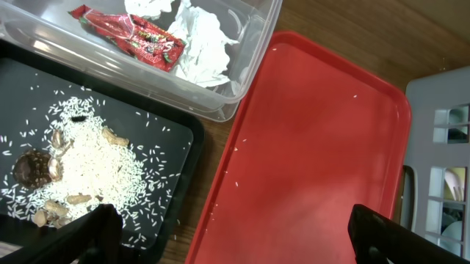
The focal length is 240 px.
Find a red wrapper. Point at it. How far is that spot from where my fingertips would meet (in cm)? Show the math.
Where the fingertips would meet: at (233, 216), depth ≈ 9.5 cm
Red wrapper: at (139, 37), depth ≈ 30.1 cm
Forward = object depth - fingertip depth = 30.1 - 9.5 = 20.6 cm
Right of the fingertips ≈ -12.0 cm
Down from the fingertips ≈ -15.4 cm
Straight-line distance = sqrt(forward^2 + right^2 + down^2) = sqrt(20.6^2 + (-12.0)^2 + (-15.4)^2) = 28.4 cm
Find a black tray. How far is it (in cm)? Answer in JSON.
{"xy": [181, 142], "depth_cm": 31.9}
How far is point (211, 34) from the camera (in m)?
0.330
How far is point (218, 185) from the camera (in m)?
0.320
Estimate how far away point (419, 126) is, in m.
0.405
